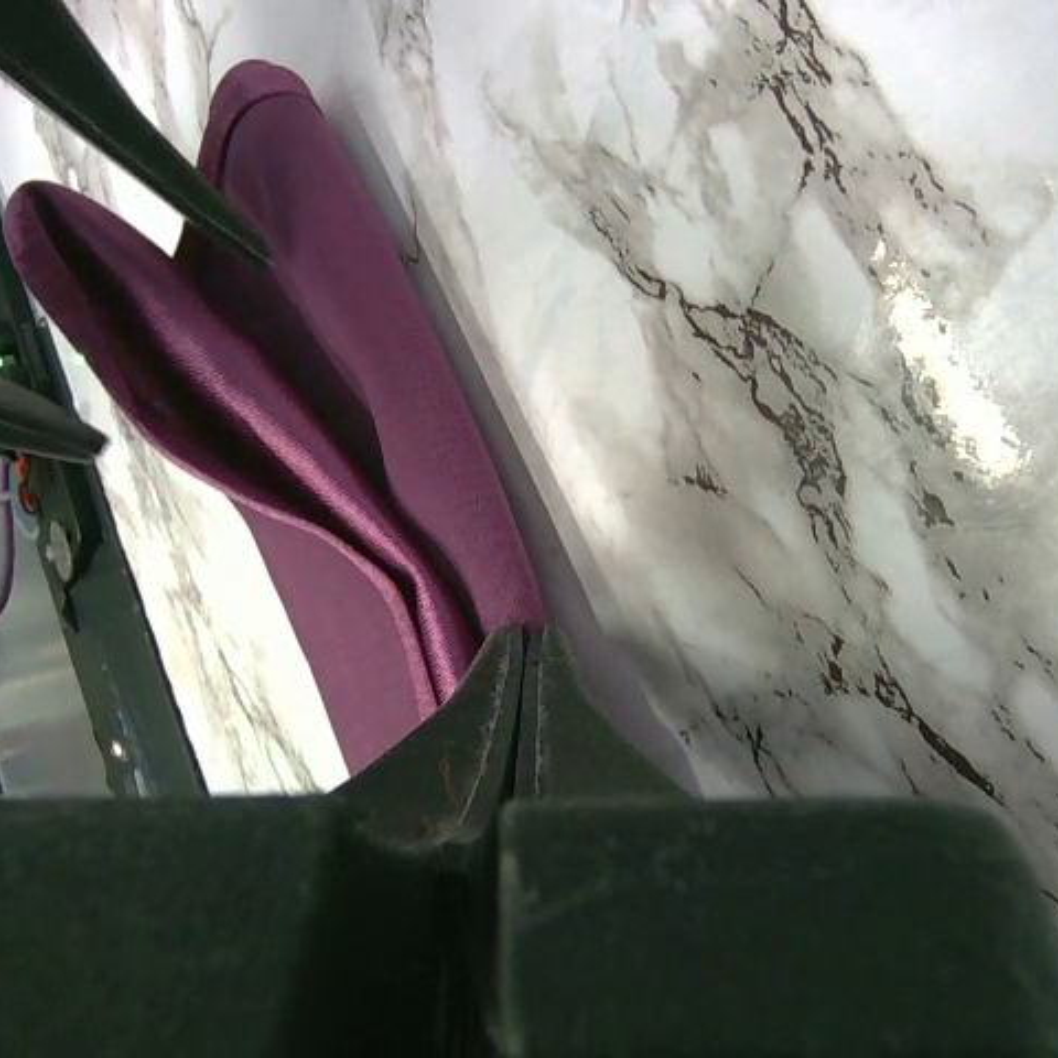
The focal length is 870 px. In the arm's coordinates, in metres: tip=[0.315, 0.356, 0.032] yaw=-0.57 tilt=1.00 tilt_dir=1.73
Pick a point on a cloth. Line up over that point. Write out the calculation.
Cloth: pixel (292, 380)
Where the gripper would land: (591, 629)
Gap right in the picture: about -0.076 m
Gap up in the picture: about 0.045 m
Picture right, in the arm's axes = (cos(yaw), sin(yaw)) = (cos(-0.57), sin(-0.57)) = (0.842, -0.540)
Picture up, in the arm's axes = (-sin(yaw), cos(yaw)) = (0.540, 0.842)
Move = gap right * picture right + gap up * picture up = -0.076 * (0.842, -0.540) + 0.045 * (0.540, 0.842) = (-0.040, 0.079) m
Target = tip + move = (0.315, 0.356) + (-0.040, 0.079) = (0.275, 0.435) m
Length of the move = sqrt((-0.040)^2 + 0.079^2) = 0.089 m
Already lined up (within 0.02 m)? 0.089 >= 0.02, so no
